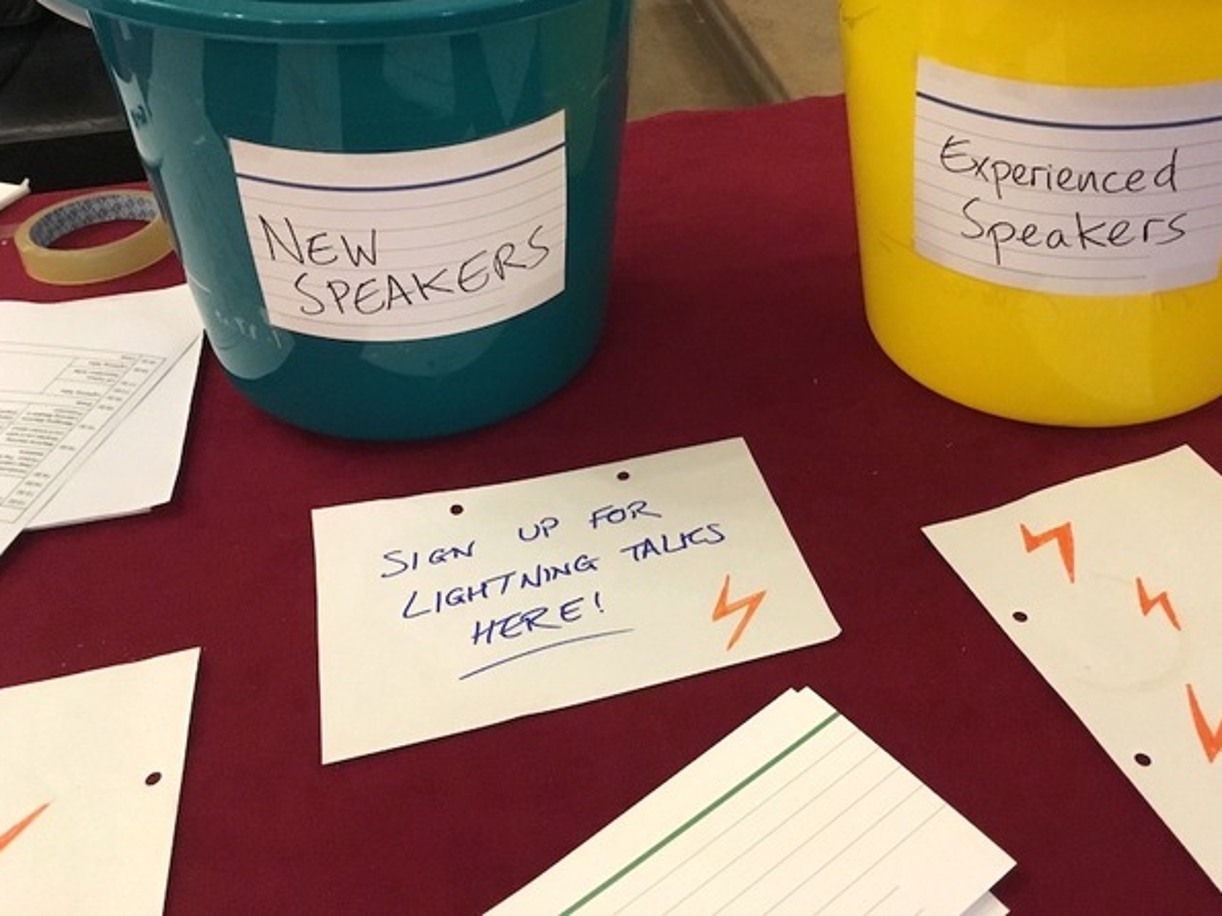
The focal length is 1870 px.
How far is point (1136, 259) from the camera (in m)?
0.82
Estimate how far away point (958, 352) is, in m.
0.87
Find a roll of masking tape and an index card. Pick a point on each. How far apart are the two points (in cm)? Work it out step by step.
Roll of masking tape: at (93, 257), depth: about 99.7 cm
Index card: at (551, 592), depth: about 79.5 cm
Difference in the image plane: about 30.3 cm
Depth difference = 99.7 - 79.5 = 20.2 cm
Straight-line distance = sqrt(difference in the image plane^2 + depth difference^2) = sqrt(30.3^2 + 20.2^2) = 36.4 cm
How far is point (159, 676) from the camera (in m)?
0.76
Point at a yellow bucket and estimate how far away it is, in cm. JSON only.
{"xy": [1101, 83], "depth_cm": 77.1}
